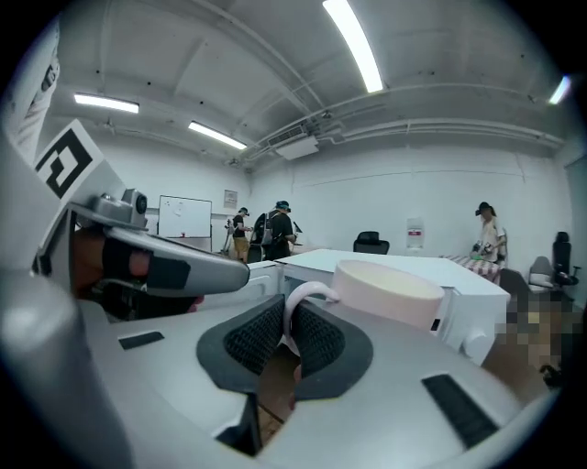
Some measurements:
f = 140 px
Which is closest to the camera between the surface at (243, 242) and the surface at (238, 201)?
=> It's the surface at (243, 242).
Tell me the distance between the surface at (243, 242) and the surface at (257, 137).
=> They're about 2.66 m apart.
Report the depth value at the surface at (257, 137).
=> Roughly 3.11 m from the viewpoint.
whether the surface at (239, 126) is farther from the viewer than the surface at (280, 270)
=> Yes.
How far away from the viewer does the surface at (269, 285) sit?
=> About 0.29 m.
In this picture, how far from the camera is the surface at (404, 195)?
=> Estimated at 1.91 m.
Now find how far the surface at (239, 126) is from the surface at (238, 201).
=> Around 2.25 m.
